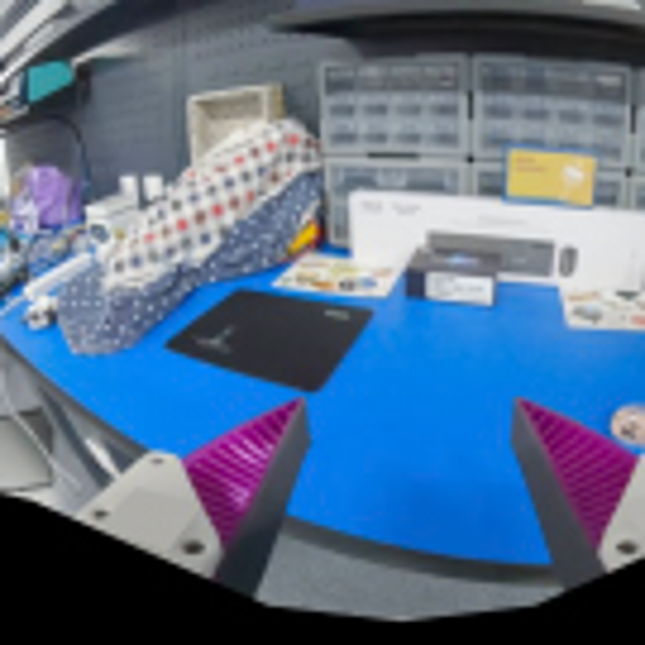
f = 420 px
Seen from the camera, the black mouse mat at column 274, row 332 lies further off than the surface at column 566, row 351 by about 0.128m.
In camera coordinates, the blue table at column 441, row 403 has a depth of 0.446m.
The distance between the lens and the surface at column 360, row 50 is 0.780m.
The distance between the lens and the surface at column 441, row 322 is 0.593m.
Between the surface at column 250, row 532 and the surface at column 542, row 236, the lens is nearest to the surface at column 250, row 532.
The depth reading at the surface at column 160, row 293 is 0.683m.
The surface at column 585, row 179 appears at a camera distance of 0.527m.
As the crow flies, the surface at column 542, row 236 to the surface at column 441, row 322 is 0.229m.
